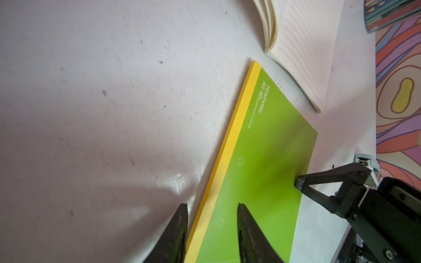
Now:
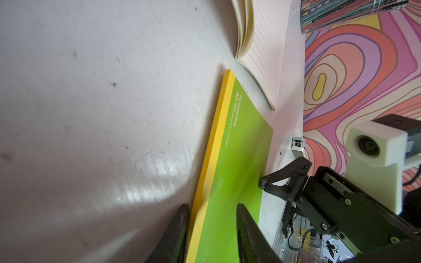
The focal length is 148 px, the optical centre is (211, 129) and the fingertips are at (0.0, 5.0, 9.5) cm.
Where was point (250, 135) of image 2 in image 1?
[282, 129]
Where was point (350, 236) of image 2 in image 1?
out of view
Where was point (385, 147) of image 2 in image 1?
out of view
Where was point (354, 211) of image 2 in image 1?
out of view
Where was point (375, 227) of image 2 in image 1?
out of view
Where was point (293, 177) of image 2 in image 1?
[344, 186]
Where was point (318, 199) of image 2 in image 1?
[381, 218]
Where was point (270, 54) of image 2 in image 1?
[308, 46]
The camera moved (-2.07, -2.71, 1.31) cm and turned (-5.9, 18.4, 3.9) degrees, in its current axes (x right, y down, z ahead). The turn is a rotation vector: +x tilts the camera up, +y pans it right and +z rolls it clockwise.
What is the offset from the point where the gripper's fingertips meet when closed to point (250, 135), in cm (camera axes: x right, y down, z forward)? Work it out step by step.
Same point in image 1: (282, 129)
Lens distortion: small
Without the rotation = (282, 129) rotated by (5.9, -18.4, -3.9) degrees = (229, 111)
Parallax in y = 111 − 135 = -24 px
Pixels from centre = 111 − 129 = -18 px
Depth = (focal length × move down − pixels from centre × move ahead) ÷ parallax = (148 × (-2.71) − (-18) × 1.31) ÷ (-24) = (-401.08 − (-23.58)) ÷ (-24) = -377.5 ÷ (-24) = 15.7 cm
Right of the camera = (x − centre x) × depth ÷ focal length = (250 − 211) × 15.7 ÷ 148 = 4.1 cm
Down from the camera = (y − centre y) × depth ÷ focal length = (135 − 129) × 15.7 ÷ 148 = 0.6 cm
Offset = (right, down, depth) − fingertips = (4.1, 0.6, 15.7) − (0.0, 5.0, 9.5) = (4.1, -4.4, 6.2) cm
Would the fingertips close on that exact spot? no
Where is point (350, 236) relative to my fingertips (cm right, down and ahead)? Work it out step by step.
Same point in image 1: out of view, so can't triangulate
Estimated depth ≈ 16.3 cm
Right of the camera ≈ 15.4 cm
Down from the camera ≈ 11.1 cm
Offset = (right, down, depth) − fingertips = (15.4, 11.1, 16.3) − (0.0, 5.0, 9.5) = (15.4, 6.1, 6.8) cm
Would the fingertips close on that exact spot? no
